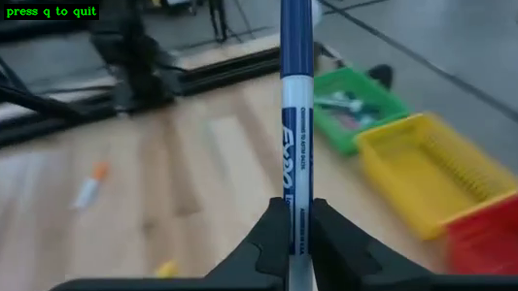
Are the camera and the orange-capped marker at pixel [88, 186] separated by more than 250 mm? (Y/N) Y
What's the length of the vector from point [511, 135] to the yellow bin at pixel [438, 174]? I'd say 1617 mm.
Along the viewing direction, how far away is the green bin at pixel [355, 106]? The depth is 496 mm.
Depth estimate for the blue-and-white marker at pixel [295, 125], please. Maybe 102 mm.
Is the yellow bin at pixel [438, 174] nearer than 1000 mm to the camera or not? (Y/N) Y
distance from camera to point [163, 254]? It's roughly 374 mm from the lens.
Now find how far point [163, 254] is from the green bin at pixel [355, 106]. That's roughly 350 mm.
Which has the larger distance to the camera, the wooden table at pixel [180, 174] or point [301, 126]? The more distant is the wooden table at pixel [180, 174].
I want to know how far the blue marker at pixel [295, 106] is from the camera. Approximately 102 mm.
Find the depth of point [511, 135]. Approximately 1603 mm.
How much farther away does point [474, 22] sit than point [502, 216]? Roughly 2295 mm.
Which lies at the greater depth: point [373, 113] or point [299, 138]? The more distant is point [373, 113].
